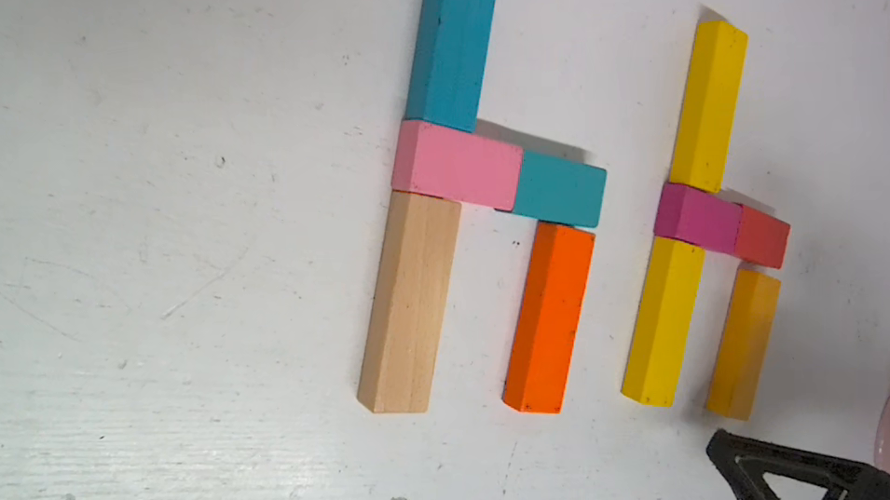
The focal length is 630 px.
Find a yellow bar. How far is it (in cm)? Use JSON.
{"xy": [671, 280], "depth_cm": 36.1}
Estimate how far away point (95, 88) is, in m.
0.211
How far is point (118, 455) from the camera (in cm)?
22.7
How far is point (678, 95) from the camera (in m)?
0.365
